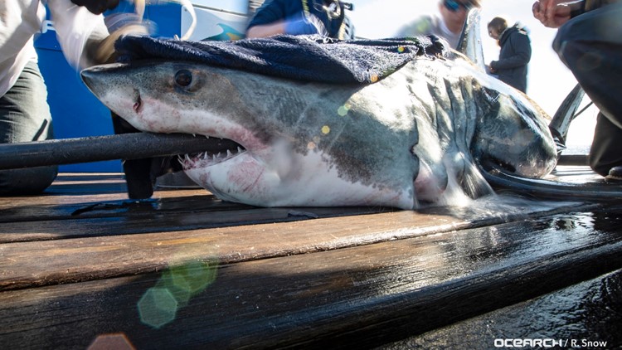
1. From the camera, how far is the spot at pixel <421, 172>? No need to be exact. Answer in a sentence.
The depth is 6 ft.
2. What's the camera depth reading for the great white shark at pixel <337, 130>? No need to be exact. Tell me briefly.
6 ft or so.
3. What is the depth value of the spot at pixel <249, 130>? No need to be exact. Tell me briefly.
6 ft or so.
4. Camera-to-spot at pixel <337, 135> range? No need to be exact. Tell me briefly.
Somewhere near 6 ft.
5. What's the camera's distance to the spot at pixel <293, 95>? No need to be exact. Answer in a sentence.
That's 6 ft.
